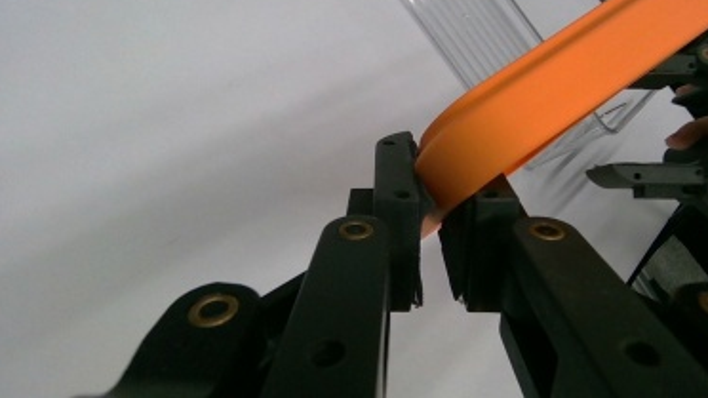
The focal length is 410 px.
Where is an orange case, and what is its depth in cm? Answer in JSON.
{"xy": [514, 113], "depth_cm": 8.1}
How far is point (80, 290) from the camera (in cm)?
17.4
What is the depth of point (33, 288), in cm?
16.7
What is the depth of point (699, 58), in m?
0.183
